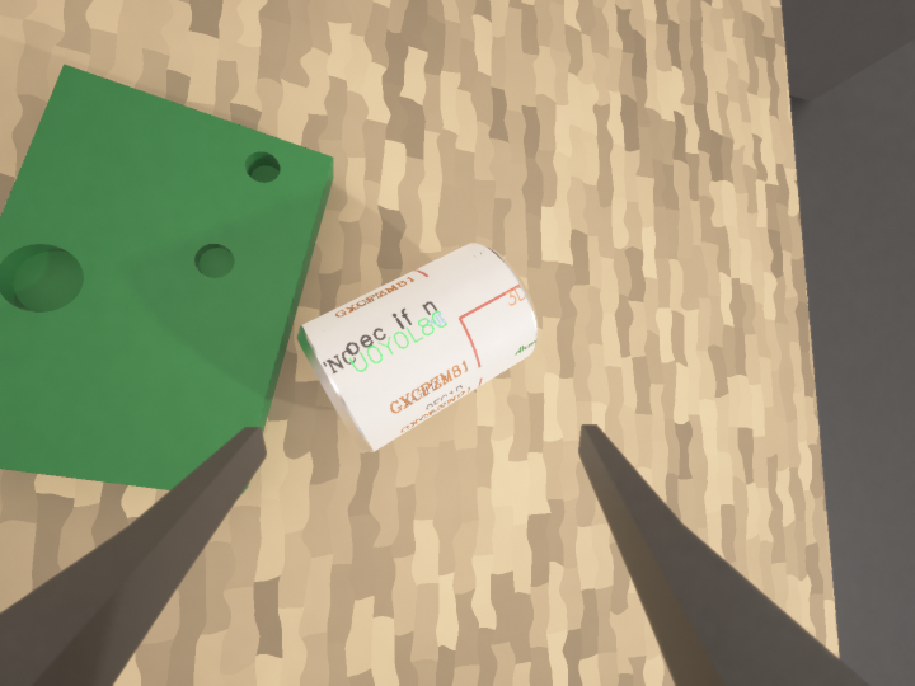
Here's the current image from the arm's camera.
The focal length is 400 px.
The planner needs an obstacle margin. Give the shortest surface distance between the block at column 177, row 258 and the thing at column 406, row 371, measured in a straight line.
~1.0 centimetres.
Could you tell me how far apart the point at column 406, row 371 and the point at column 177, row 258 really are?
~13.4 centimetres.
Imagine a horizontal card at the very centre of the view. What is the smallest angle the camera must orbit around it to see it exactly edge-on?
~73 degrees.
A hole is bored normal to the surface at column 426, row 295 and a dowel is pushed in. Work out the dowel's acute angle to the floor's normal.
~31 degrees.
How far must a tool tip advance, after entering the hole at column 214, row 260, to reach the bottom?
~0.7 centimetres.
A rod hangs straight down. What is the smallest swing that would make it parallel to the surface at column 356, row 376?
~88 degrees.
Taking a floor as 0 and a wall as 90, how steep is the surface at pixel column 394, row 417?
~41 degrees.
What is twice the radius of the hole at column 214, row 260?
~1.8 centimetres.
